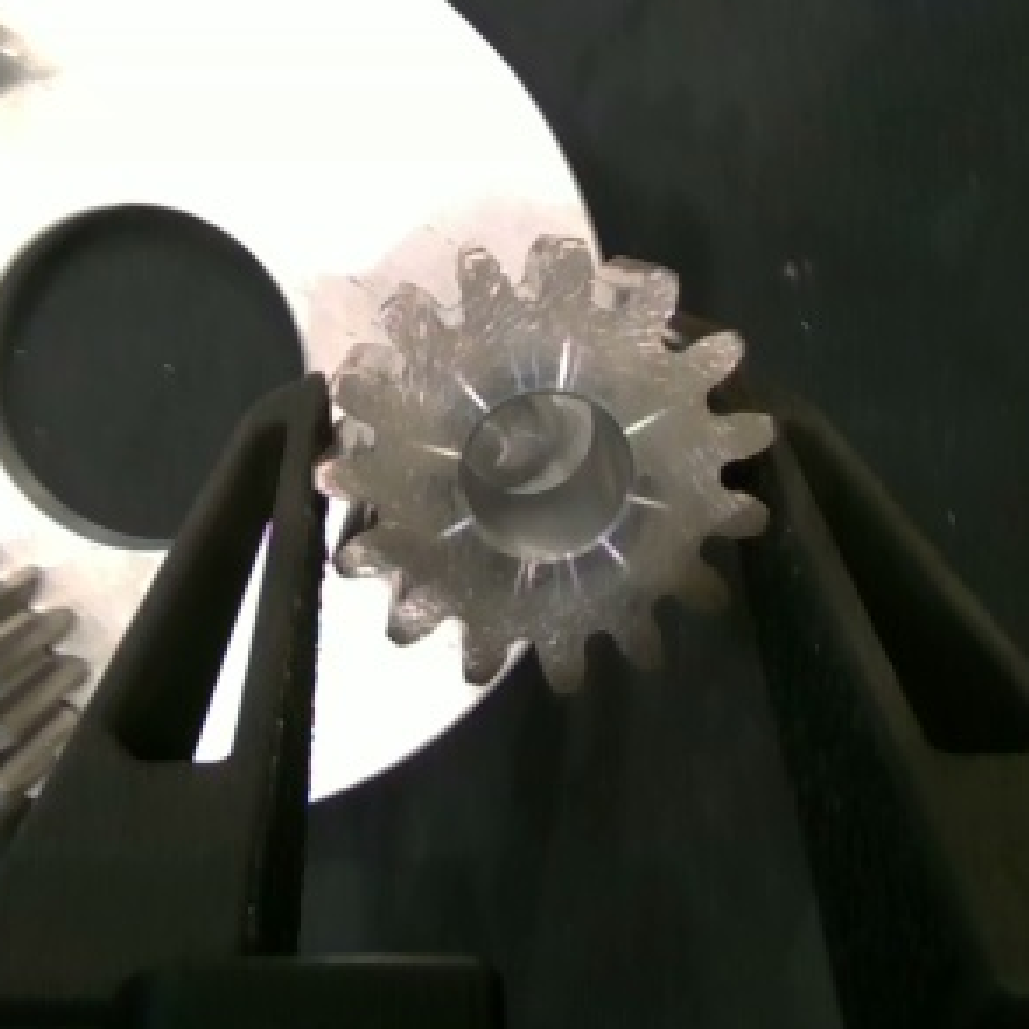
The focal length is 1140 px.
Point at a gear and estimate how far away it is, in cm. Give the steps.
Pixel: (530, 456)
Edge pixels: (529, 643), (564, 238)
Apparent span = √((564 - 529)² + (643 - 238)²) = 407 px
True span ≈ 3.7 cm
Distance from the camera = focal length · true span / apparent span = 1140 · 3.7 / 407 = 10.4 cm
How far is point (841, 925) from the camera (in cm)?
8.6
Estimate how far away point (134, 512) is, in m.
0.175
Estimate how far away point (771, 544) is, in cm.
10.1
